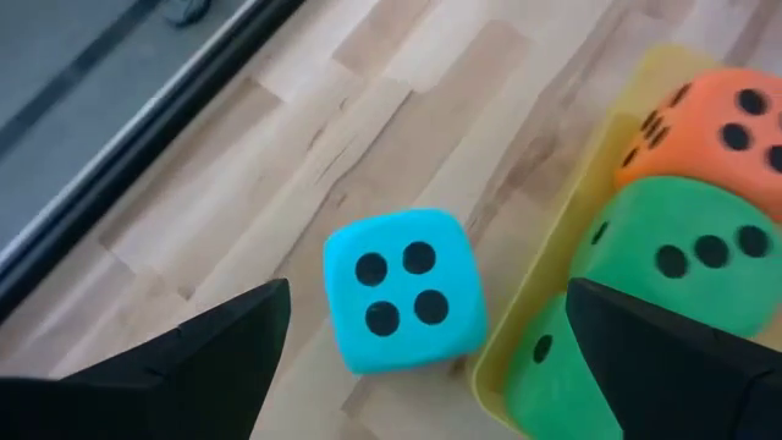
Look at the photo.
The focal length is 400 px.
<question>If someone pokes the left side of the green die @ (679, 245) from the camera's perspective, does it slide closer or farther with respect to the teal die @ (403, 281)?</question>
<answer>farther</answer>
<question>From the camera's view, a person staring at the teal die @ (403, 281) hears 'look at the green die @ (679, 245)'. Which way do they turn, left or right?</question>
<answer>right</answer>
